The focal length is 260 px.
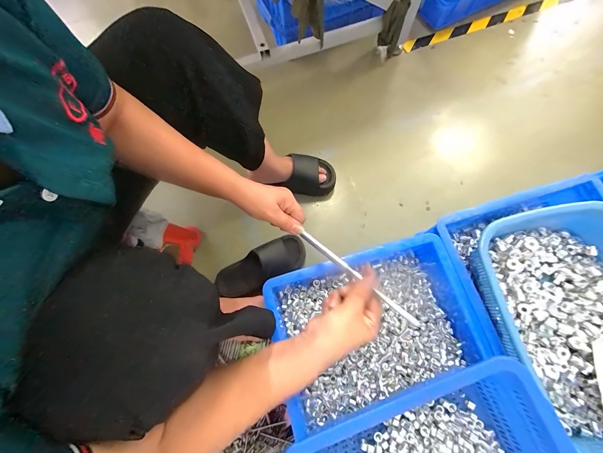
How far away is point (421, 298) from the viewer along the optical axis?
460mm

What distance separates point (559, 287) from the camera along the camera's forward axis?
0.42m

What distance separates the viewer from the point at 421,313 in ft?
1.47

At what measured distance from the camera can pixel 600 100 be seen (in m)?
0.79

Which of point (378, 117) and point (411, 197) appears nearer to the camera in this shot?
point (411, 197)

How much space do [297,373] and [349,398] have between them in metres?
0.16

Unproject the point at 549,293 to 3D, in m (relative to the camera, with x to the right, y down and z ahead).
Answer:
(0.401, 0.107, 0.417)

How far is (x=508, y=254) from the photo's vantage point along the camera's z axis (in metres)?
0.43

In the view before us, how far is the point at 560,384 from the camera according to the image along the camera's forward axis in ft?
1.23

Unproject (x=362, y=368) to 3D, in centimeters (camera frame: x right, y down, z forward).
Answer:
(10.0, 23.0, 42.0)

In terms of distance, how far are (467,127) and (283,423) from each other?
0.99 meters

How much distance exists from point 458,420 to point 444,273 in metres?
0.21

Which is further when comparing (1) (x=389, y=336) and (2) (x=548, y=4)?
(2) (x=548, y=4)

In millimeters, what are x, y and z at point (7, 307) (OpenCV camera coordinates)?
(-248, 68, 219)

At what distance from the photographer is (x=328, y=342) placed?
12.18 inches

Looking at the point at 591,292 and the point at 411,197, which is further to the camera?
the point at 411,197

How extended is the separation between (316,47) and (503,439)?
0.98 metres

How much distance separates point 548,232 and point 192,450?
0.61 m

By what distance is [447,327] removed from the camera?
17.03 inches

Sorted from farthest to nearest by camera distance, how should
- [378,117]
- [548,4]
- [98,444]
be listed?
[548,4]
[378,117]
[98,444]

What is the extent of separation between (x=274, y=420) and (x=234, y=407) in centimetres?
30.2

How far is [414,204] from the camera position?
0.79 metres

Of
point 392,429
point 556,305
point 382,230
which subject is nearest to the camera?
point 392,429
